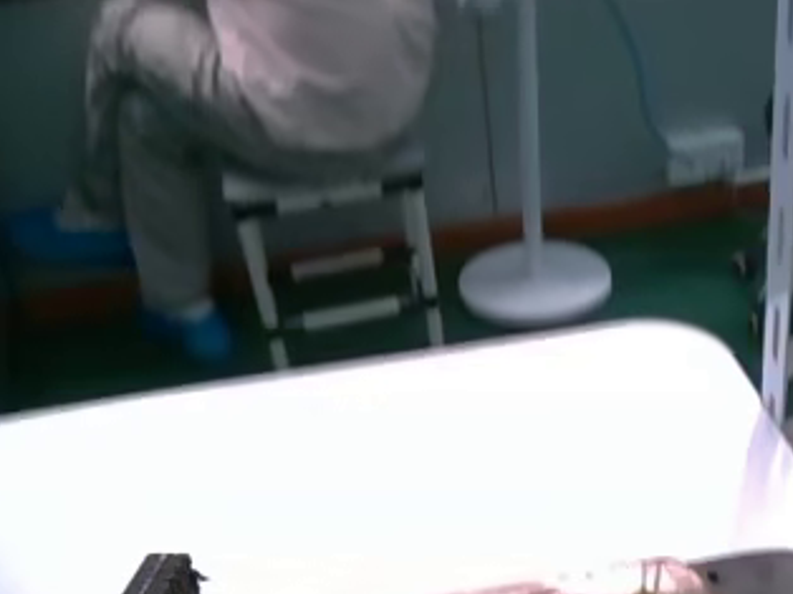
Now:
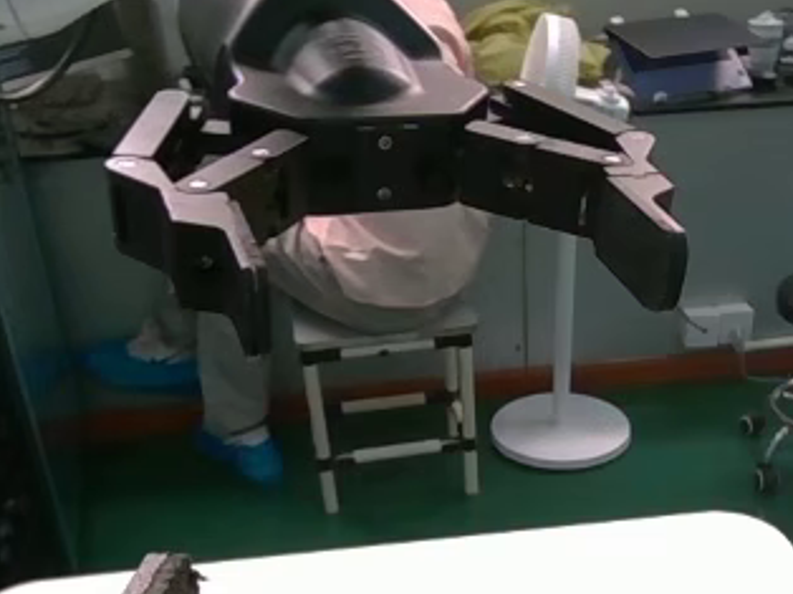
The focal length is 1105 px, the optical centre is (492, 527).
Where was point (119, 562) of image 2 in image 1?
hidden
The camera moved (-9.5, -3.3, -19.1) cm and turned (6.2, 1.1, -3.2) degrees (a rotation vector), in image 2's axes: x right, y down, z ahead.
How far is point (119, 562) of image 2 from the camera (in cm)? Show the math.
Match in image 1: hidden, so can't triangulate
Depth ≈ 222.0 cm
